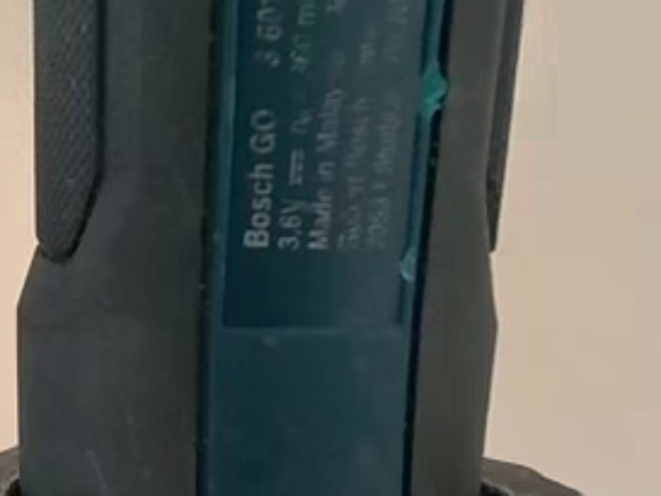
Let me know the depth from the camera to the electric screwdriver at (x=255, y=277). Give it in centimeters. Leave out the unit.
6
